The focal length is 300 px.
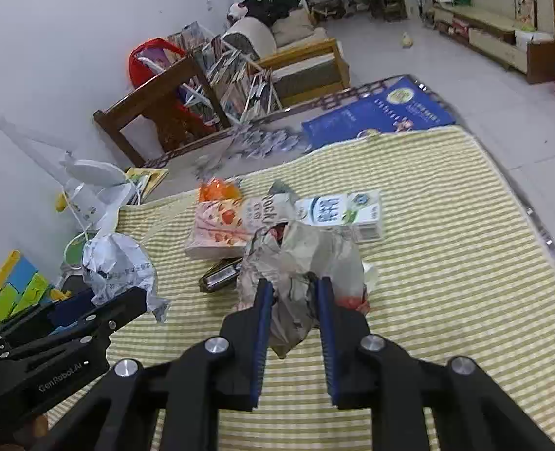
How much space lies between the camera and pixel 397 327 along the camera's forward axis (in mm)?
265

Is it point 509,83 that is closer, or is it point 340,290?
point 340,290

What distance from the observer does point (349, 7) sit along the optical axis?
14.721 ft

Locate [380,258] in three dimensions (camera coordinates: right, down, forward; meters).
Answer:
(0.117, 0.038, 0.325)

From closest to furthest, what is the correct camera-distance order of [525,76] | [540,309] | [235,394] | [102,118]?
[235,394], [540,309], [102,118], [525,76]

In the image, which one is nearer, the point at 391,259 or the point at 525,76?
the point at 391,259

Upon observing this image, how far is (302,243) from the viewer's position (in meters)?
0.143

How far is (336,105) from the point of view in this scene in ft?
2.030

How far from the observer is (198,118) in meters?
1.035

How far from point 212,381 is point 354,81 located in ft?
9.103

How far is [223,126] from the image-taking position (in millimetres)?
1073

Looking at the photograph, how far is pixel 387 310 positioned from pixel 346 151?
0.277m

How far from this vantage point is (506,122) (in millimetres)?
1373

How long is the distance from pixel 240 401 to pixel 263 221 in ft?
0.900

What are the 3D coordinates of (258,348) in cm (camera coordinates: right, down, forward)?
(-0.6, 3.7, 8.4)

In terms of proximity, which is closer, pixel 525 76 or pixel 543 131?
pixel 543 131

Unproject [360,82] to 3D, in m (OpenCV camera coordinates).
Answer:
(0.721, -1.260, 2.356)

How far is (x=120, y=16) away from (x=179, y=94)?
1.563ft

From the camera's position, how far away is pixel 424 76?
81.49 inches

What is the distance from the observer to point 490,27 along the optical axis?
5.517 ft

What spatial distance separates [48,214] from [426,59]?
3041 mm

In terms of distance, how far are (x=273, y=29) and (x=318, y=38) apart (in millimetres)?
511

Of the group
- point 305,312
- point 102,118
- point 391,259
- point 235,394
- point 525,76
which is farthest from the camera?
point 525,76
